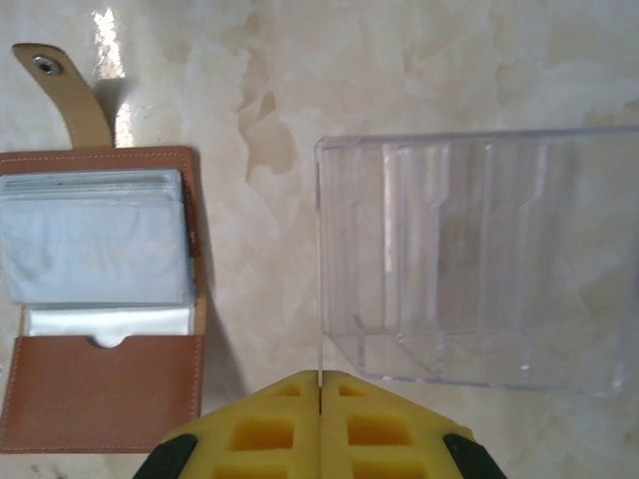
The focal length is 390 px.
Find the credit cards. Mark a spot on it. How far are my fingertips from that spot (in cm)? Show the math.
Where the fingertips would meet: pixel (322, 392), depth ~ 9.3 cm
Credit cards: pixel (105, 321), depth ~ 21.0 cm
Ahead = object depth - fingertip depth = 21.0 - 9.3 = 11.7 cm
Right of the fingertips ~ -11.6 cm
Down from the fingertips ~ 0.7 cm
Straight-line distance = sqrt(ahead**2 + right**2 + down**2) = sqrt(11.7**2 + (-11.6)**2 + 0.7**2) = 16.5 cm
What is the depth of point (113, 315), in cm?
20.8
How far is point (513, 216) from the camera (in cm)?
20.0
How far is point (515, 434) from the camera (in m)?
0.229
